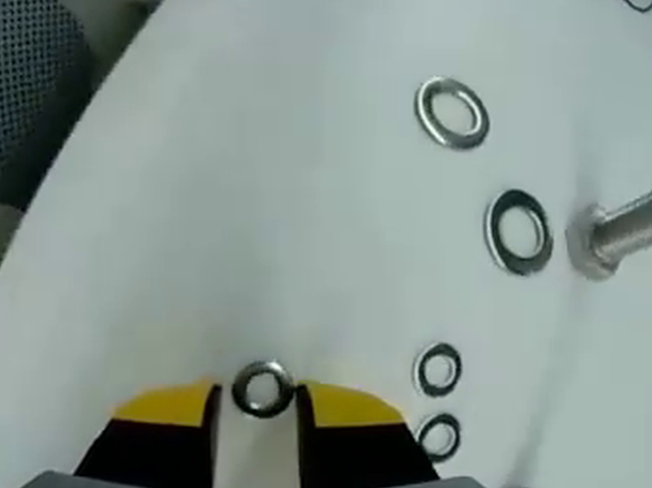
1. How far into the scene is the small washer at pixel (263,392), counting from the camera?
Options: 470 millimeters | 902 millimeters | 245 millimeters | 127 millimeters
127 millimeters
2. Depth reading at the surface at (251,47)?
Options: 161 millimeters | 569 millimeters | 302 millimeters
161 millimeters
3. Which would the camera see as farther away: the surface at (377,20) or the surface at (118,99)?
Options: the surface at (377,20) | the surface at (118,99)
the surface at (377,20)
4. Please determine how far apart the small washer at pixel (263,392) and the surface at (365,423) are.
Options: 49 millimeters | 30 millimeters | 80 millimeters | 130 millimeters
49 millimeters
5. I'd like the distance from the camera to the surface at (251,367).
Options: 129 millimeters | 338 millimeters | 209 millimeters
129 millimeters
6. Depth of the surface at (365,423) from the viewer?
Options: 48 millimeters | 164 millimeters | 89 millimeters
89 millimeters
